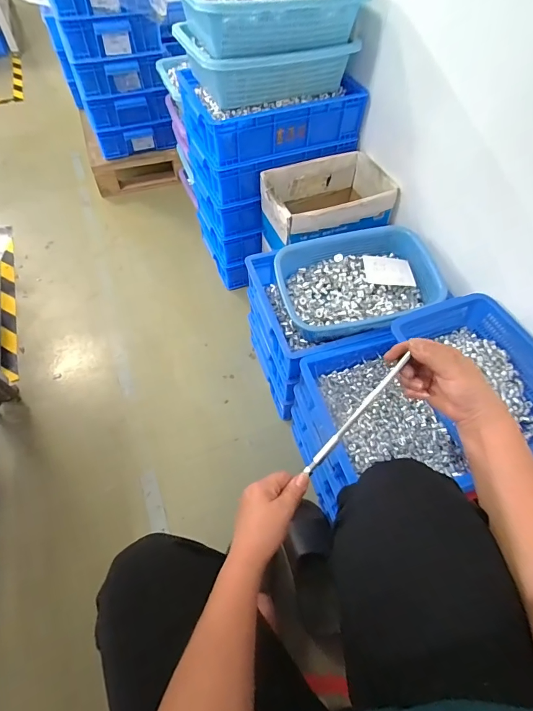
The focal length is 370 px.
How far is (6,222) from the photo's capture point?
1432 millimetres

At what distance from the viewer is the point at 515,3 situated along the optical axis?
62.5 cm

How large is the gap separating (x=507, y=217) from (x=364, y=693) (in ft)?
2.403

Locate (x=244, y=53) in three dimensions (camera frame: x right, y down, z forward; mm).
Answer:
(-47, -640, 792)

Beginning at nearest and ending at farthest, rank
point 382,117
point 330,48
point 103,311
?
1. point 330,48
2. point 382,117
3. point 103,311

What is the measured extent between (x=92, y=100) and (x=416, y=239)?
4.020 feet

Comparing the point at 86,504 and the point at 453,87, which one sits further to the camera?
the point at 86,504

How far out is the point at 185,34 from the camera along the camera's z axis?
0.881 meters

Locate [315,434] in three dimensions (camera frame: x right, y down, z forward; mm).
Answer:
(97, 158, 746)

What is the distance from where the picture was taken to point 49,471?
895mm

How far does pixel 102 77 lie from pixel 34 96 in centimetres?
114.2

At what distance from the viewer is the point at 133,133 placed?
1.424 m

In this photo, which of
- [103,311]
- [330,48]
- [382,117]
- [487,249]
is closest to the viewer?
[487,249]

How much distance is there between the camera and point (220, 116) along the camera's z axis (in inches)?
34.78

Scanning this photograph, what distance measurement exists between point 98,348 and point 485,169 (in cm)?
105.2

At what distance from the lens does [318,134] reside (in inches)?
38.11

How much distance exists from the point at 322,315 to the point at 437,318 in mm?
240

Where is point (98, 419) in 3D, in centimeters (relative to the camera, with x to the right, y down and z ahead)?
(-44.0, 16.8, 97.7)

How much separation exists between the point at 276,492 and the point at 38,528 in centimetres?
68.1

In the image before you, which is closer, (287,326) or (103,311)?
(287,326)

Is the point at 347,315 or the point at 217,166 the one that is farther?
the point at 217,166

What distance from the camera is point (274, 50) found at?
81.3 cm

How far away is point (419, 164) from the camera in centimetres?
88.1
